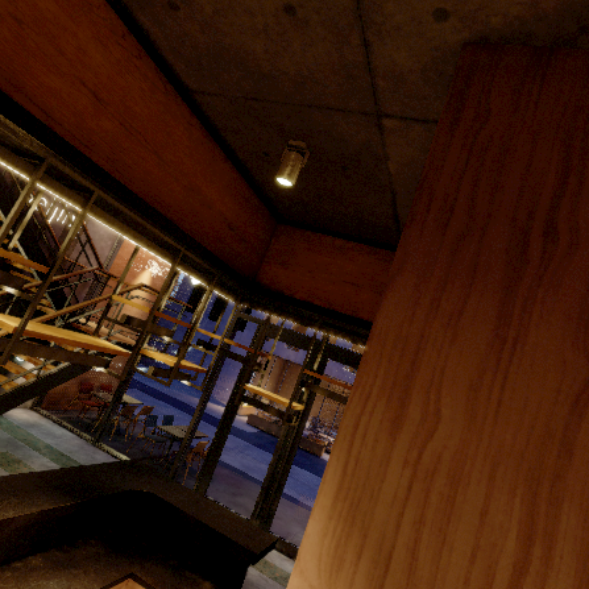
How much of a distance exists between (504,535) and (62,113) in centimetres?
285

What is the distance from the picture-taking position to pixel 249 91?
9.26 ft

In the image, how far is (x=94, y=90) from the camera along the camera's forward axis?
2493 mm

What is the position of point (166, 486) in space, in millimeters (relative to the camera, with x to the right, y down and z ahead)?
(-1481, 2204, 5175)

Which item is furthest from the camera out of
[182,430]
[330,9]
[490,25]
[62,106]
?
[182,430]

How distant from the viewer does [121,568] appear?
13.4 feet

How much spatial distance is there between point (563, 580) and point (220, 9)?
9.17 feet

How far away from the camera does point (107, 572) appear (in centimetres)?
394

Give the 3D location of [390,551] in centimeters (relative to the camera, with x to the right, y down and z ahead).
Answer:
(31, 81, 142)

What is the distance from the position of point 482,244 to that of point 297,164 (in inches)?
77.1

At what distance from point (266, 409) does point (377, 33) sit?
13.2 feet

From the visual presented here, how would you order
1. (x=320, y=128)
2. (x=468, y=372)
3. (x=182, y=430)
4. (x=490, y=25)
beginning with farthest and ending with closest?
(x=182, y=430) > (x=320, y=128) > (x=490, y=25) > (x=468, y=372)

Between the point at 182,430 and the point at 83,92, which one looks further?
the point at 182,430

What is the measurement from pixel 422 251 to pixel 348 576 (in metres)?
1.13

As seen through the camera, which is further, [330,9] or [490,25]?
[330,9]

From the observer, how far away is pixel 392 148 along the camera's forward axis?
286 centimetres

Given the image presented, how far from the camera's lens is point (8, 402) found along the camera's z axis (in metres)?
6.19

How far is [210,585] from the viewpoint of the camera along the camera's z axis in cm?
435

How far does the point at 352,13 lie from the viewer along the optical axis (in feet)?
6.22

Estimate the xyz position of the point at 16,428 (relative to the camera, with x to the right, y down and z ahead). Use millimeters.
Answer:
(-5418, 2567, 8622)

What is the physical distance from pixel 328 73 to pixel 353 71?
163 millimetres

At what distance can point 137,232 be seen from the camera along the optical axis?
3898mm

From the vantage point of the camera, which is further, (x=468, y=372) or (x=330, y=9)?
(x=330, y=9)
